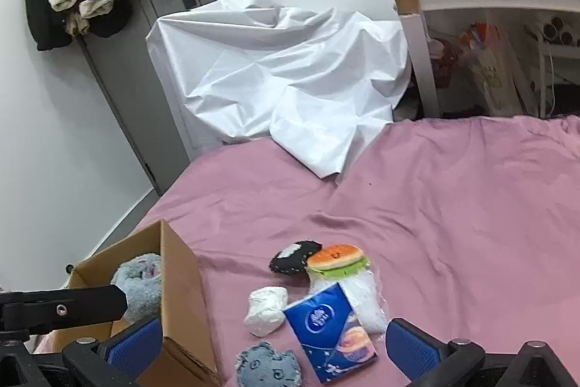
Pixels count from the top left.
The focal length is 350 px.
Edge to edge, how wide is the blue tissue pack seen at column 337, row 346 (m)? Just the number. 0.049
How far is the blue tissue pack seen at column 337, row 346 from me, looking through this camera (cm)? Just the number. 26.2
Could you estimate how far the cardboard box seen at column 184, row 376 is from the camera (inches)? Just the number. 11.0
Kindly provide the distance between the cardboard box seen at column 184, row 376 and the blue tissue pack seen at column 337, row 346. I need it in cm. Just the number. 13.4
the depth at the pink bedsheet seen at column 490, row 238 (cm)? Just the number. 31.5
